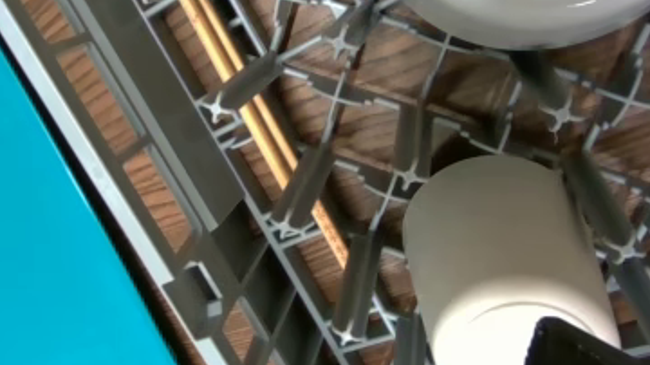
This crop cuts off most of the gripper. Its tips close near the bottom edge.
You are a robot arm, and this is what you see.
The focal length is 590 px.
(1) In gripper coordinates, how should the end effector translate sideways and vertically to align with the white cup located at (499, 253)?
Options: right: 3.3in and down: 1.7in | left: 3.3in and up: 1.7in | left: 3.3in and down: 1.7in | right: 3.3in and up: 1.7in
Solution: right: 3.3in and down: 1.7in
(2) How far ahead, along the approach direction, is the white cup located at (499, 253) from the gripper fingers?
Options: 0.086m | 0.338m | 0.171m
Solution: 0.086m
